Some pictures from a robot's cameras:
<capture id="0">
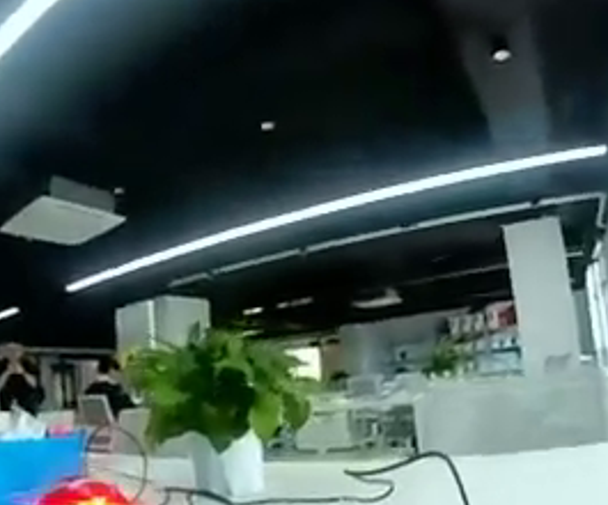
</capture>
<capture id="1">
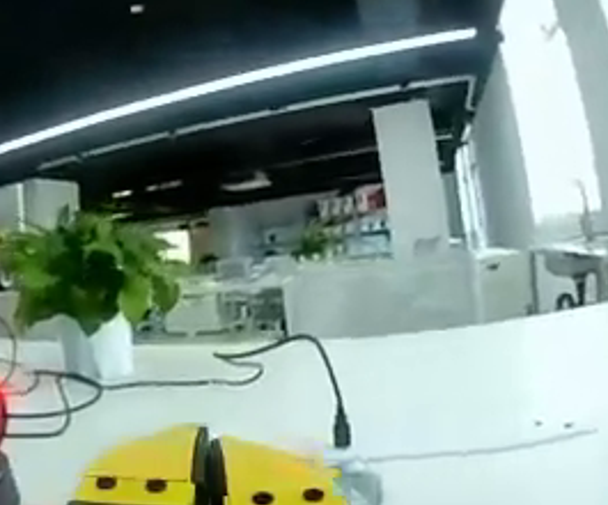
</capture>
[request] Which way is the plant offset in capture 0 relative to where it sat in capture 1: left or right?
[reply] right
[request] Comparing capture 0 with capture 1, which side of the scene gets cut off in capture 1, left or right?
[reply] left
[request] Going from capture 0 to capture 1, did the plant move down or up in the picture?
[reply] up
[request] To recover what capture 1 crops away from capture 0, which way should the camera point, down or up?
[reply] up
